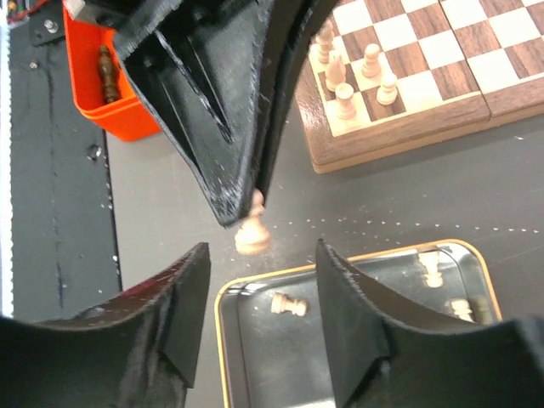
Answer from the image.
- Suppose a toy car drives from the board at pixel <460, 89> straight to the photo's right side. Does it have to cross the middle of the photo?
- no
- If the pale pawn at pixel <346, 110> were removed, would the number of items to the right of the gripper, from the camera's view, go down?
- yes
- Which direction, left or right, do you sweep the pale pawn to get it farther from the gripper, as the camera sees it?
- right
